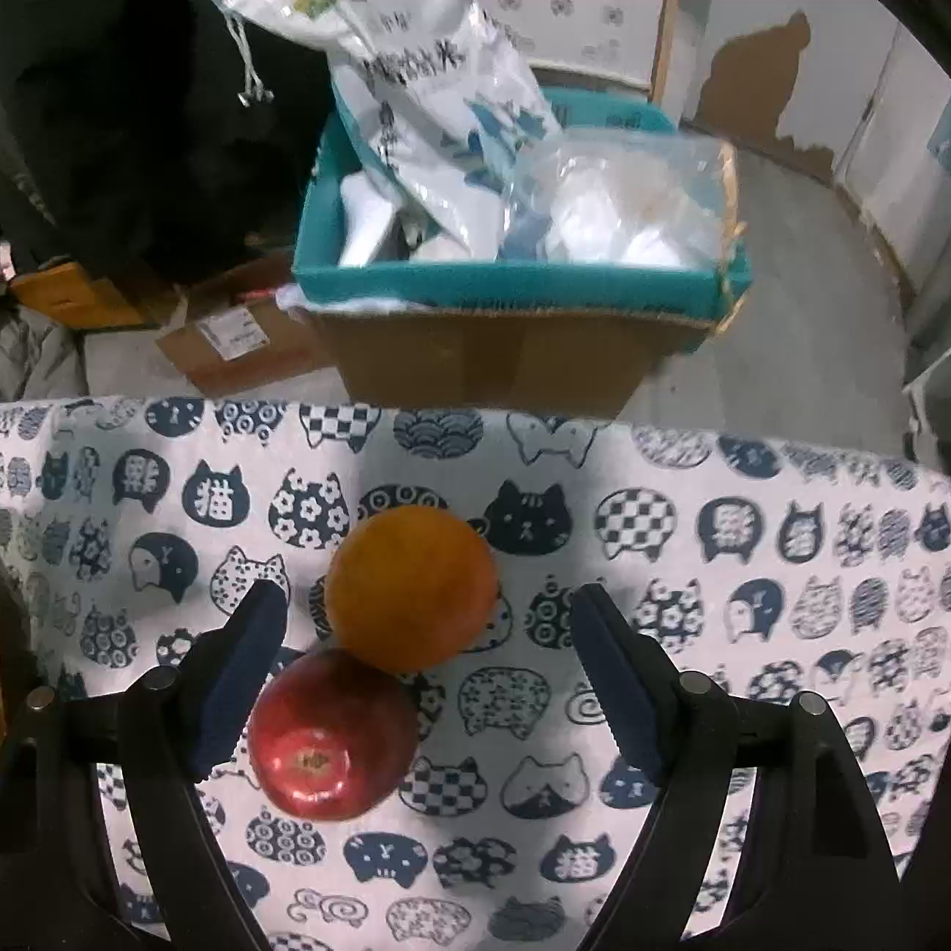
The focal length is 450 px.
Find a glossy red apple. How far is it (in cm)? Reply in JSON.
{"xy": [329, 736], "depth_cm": 13.4}
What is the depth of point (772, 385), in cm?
62.3
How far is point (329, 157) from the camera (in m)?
0.328
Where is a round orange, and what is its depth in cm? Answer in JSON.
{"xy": [413, 586], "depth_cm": 14.4}
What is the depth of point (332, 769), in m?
0.131
